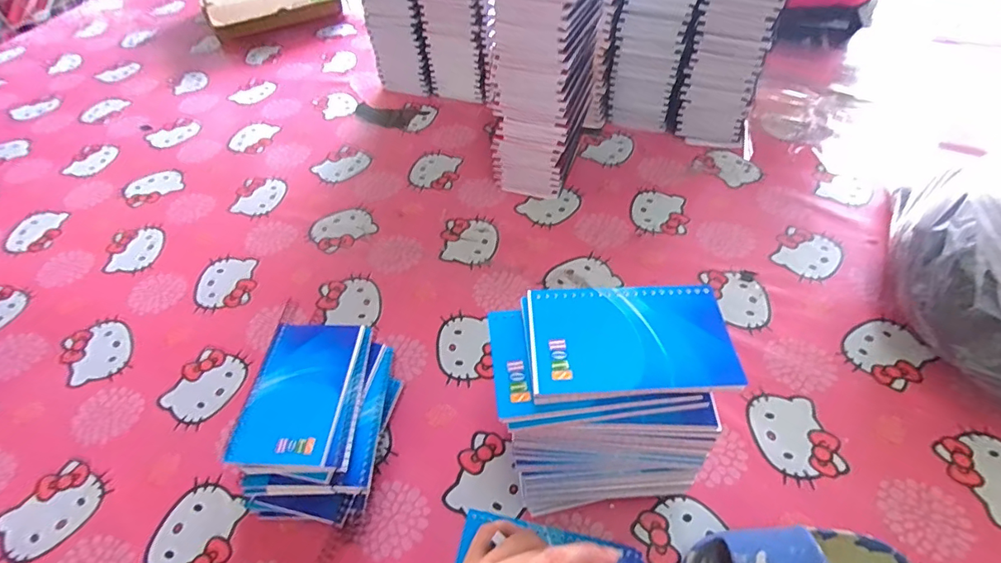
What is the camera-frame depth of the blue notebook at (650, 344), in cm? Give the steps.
Edges: (528, 349), (729, 334)
Real span parallel to the image plane: about 13.6 cm
Apparent span = sqrt((729 - 528)^2 + (349 - 334)^2) = 202 px
Focal length: about 500 px
Distance from the camera = focal length * real span / apparent span = 500 * 13.6 / 202 = 33.7 cm
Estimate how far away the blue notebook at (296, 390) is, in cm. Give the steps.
Edges: (315, 324), (278, 474)
Real span parallel to the image plane: about 13.4 cm
Apparent span = sqrt((315 - 278)^2 + (474 - 324)^2) = 154 px
Distance from the camera = focal length * real span / apparent span = 500 * 13.4 / 154 = 43.5 cm
